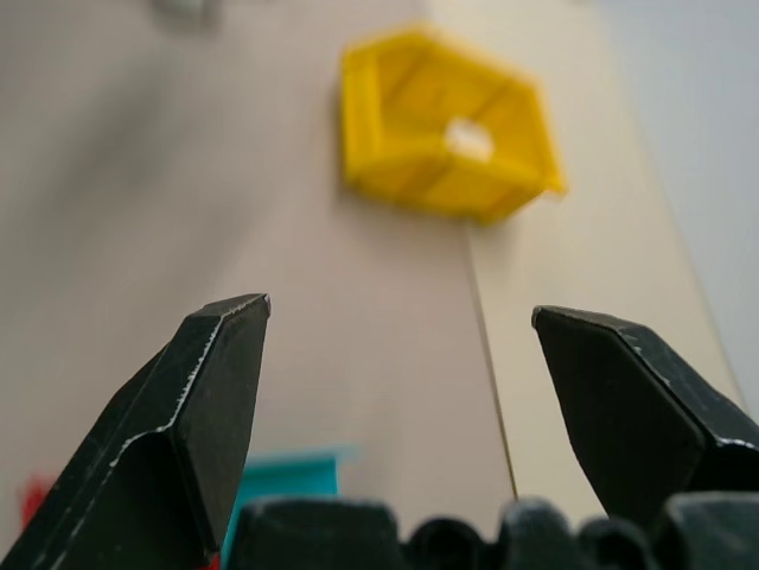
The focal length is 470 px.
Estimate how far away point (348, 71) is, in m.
0.351
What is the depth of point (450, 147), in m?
0.301
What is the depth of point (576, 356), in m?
0.083
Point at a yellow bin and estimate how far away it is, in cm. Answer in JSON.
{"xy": [465, 101], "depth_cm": 38.3}
